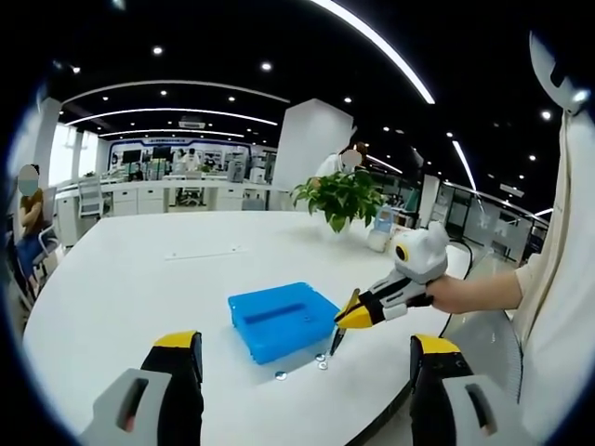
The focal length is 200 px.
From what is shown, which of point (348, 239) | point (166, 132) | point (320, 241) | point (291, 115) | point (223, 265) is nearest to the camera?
point (223, 265)

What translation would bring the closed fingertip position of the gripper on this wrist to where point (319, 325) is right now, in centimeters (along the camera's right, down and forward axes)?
(1.3, 7.7, 17.5)

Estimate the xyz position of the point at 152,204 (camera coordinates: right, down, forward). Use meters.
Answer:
(-1.968, -0.450, 1.866)

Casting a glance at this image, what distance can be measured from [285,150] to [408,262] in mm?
3570

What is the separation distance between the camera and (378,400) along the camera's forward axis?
0.198 metres

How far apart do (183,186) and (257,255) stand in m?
2.389

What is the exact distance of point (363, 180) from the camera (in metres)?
0.782

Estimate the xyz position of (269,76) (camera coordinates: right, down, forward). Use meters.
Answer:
(-0.668, -2.739, 2.375)

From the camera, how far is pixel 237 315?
0.270 meters

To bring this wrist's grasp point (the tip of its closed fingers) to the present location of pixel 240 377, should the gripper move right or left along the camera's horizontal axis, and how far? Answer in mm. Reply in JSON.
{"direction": "left", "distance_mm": 99}

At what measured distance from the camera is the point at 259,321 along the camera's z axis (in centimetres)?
32.7

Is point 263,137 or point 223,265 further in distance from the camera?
point 263,137

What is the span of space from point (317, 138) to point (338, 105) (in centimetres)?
86.6

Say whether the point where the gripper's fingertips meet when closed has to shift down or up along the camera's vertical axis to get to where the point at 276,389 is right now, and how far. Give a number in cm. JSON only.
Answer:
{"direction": "down", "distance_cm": 14.3}

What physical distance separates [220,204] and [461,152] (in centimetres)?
417.4

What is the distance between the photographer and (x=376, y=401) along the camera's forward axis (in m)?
0.197

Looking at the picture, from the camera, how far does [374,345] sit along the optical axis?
1.035 feet

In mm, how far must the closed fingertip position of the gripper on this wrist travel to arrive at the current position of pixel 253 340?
158

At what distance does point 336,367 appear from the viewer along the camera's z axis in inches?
10.23

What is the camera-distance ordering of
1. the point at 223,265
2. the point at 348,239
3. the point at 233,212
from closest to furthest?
the point at 223,265, the point at 348,239, the point at 233,212

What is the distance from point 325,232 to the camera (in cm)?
97.5

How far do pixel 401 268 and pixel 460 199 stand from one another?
5867mm

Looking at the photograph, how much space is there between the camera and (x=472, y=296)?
20.4cm

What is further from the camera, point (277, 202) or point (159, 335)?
point (277, 202)

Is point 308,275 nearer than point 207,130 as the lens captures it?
Yes

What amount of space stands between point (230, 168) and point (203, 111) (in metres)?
2.255

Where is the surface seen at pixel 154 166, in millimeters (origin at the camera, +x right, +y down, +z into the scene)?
(-3971, -1900, 3621)
